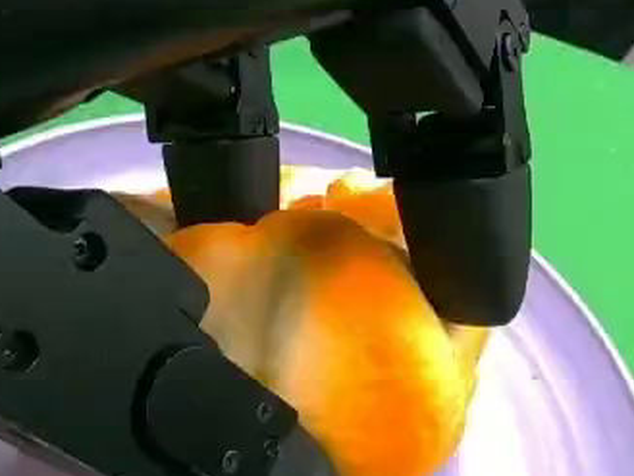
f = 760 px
depth reading for the spot at pixel (81, 126)	22.1 cm
straight-line distance the spot at pixel (403, 370) to the roll at (317, 332)	1.6 cm
the roll at (317, 332) depth value	13.1 cm
the spot at pixel (370, 361) depth estimate	13.0 cm
